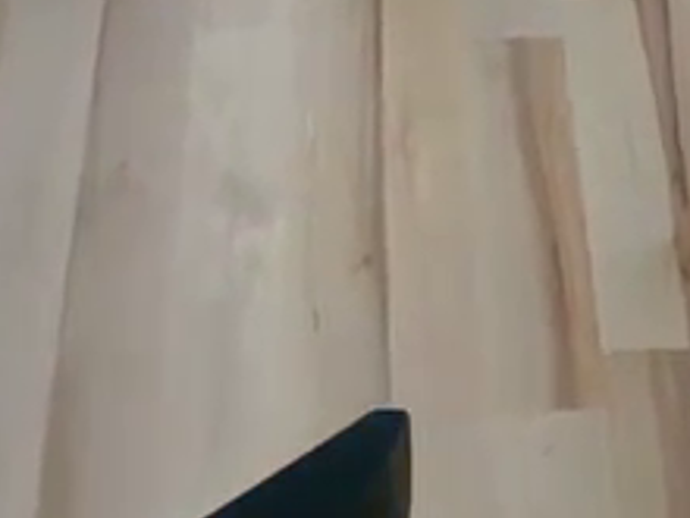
Q1. Pick the farther one: the spot at (117,48) or the spot at (249,412). Use a full sentence.
A1. Between the spot at (249,412) and the spot at (117,48), the one that lies farther from the camera is the spot at (117,48).

Q2. Is the spot at (334,177) out past 0.96 m from the camera?
A2. no

Q3. What's the 3D distance the spot at (334,177) to the spot at (249,412) (meters)? Use a full sentence.
A3. Between the spot at (334,177) and the spot at (249,412), the distance is 0.12 m.

